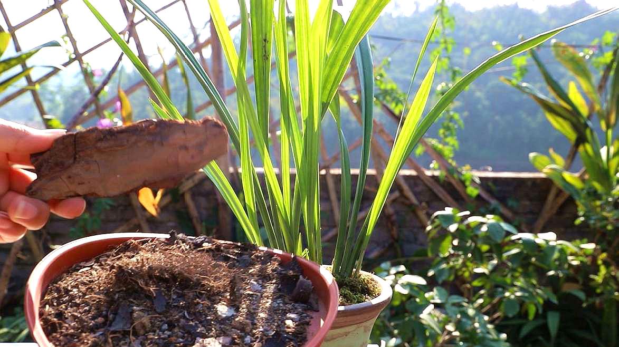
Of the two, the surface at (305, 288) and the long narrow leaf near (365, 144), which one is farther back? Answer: long narrow leaf near (365, 144)
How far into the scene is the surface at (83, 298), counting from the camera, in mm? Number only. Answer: 660
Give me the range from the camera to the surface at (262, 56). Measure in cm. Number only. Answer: 75.3
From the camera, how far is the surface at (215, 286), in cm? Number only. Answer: 67.7
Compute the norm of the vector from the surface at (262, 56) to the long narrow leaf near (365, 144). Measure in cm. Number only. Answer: 14.8
